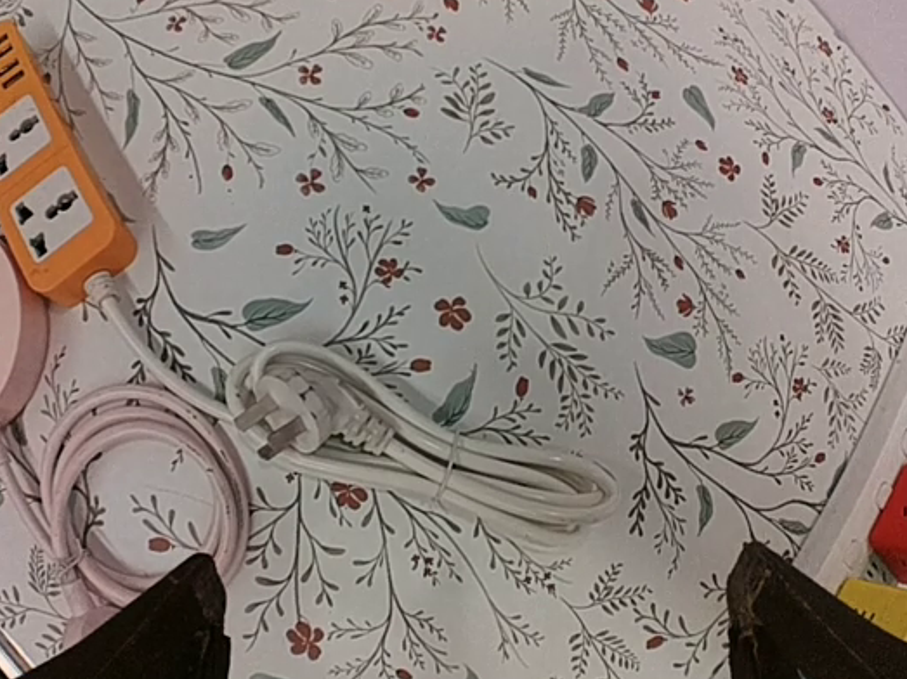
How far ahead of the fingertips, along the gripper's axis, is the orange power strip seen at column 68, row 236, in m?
0.141 metres or so.
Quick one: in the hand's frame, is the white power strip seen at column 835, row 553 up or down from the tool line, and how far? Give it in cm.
Go 16.3 centimetres down.
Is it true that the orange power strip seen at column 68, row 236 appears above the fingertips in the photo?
Yes.
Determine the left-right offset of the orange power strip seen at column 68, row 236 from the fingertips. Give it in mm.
Should be 173 millimetres to the left.
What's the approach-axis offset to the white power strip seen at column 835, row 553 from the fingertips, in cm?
Still 11.6 centimetres.
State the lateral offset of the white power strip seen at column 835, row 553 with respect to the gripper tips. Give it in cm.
It comes to 20.7 centimetres to the right.
